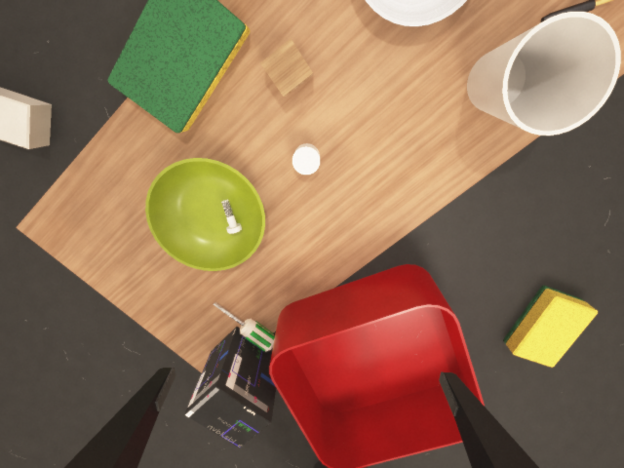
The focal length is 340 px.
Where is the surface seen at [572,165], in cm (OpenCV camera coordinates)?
(26.1, -6.9, 34.4)

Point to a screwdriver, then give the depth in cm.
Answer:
[253,331], 40.2 cm

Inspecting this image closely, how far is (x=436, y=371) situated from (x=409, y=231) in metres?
0.200

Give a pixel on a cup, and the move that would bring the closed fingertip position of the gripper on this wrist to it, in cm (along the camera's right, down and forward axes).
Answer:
(549, 74), offset (19.8, -18.1, 16.2)

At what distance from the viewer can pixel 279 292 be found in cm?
40.5

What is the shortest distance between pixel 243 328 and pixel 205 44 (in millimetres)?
292

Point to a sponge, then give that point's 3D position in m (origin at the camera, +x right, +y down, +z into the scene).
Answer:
(177, 58), at (-0.113, -0.148, 0.289)

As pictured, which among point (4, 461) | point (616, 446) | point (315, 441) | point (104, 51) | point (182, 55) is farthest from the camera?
point (4, 461)

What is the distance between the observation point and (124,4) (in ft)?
0.978

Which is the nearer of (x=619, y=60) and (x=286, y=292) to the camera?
(x=619, y=60)

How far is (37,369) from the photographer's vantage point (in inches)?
17.96

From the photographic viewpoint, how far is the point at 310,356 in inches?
17.17

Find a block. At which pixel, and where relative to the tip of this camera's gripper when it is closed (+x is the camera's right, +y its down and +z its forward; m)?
(287, 67), offset (-0.019, -0.188, 0.164)

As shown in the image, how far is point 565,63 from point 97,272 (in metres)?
0.497

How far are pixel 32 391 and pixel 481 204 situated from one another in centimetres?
62.3

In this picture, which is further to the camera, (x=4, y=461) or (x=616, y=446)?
(x=4, y=461)

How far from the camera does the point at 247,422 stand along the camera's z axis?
353 millimetres

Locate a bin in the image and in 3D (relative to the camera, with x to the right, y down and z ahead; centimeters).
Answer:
(371, 368), at (7.7, 17.2, 44.2)

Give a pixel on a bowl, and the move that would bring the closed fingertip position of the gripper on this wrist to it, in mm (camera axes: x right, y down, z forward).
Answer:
(202, 214), offset (-115, -70, 244)

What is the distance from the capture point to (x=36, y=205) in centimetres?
36.9

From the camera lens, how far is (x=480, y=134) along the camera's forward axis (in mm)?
334

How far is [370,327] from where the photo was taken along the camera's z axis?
41.8cm

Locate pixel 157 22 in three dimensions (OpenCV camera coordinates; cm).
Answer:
(-12.6, -17.2, 28.0)
